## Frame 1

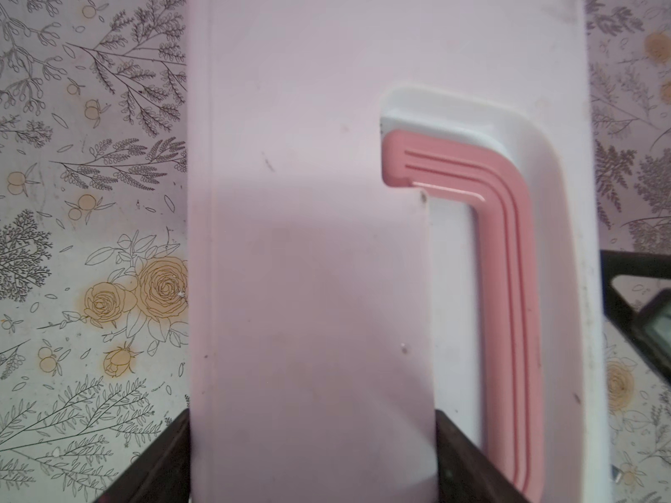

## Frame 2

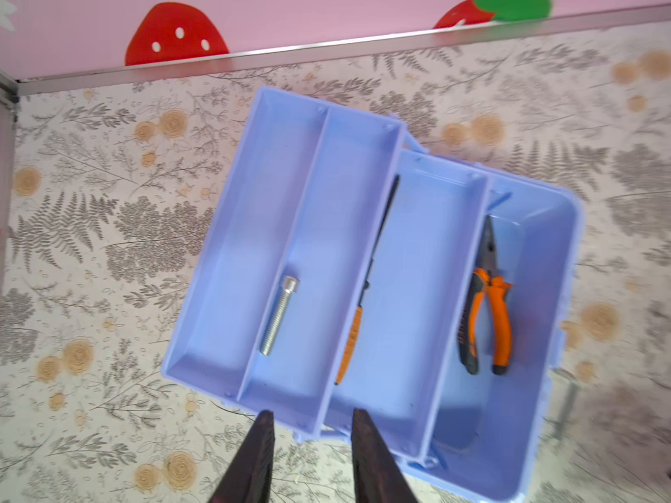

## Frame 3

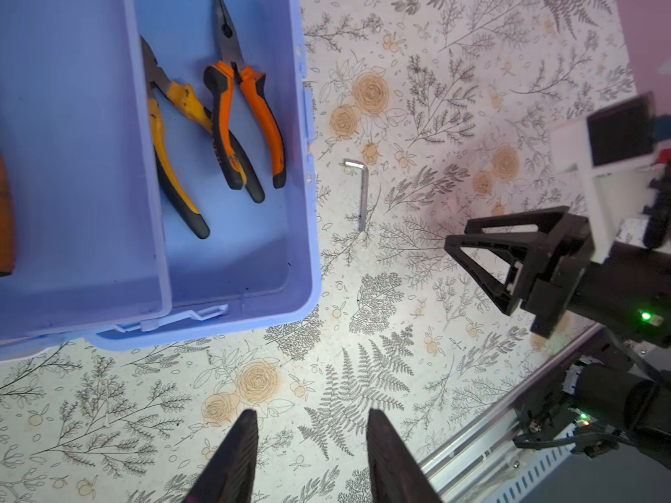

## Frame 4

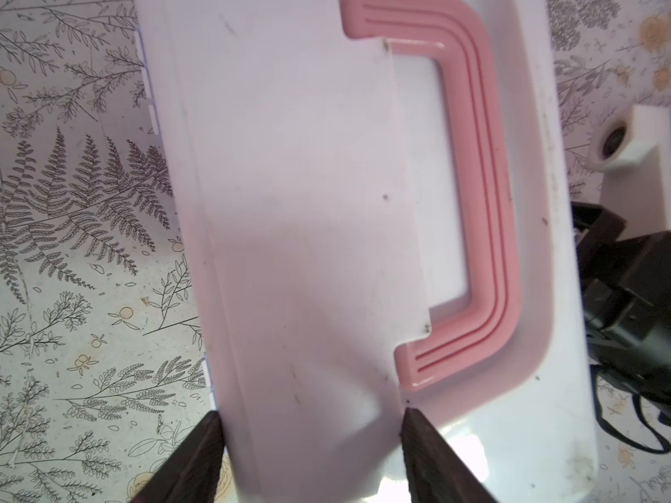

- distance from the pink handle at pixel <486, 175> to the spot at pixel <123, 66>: 234 millimeters
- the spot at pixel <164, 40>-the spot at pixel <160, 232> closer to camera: the spot at pixel <164, 40>
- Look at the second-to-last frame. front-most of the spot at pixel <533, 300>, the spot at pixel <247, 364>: the spot at pixel <533, 300>
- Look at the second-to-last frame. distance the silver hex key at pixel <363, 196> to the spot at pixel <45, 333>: 256 millimeters
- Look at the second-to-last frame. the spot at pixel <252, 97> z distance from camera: 233 millimeters
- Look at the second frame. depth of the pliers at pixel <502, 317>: 308 millimeters
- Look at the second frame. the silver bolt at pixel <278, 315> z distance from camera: 214 millimeters
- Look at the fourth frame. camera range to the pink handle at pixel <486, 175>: 108 millimeters
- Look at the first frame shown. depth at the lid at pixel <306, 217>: 83 millimeters
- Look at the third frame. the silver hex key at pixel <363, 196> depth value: 293 millimeters
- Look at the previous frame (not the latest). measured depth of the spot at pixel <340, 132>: 284 millimeters
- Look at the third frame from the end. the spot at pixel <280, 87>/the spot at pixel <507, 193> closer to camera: the spot at pixel <507, 193>
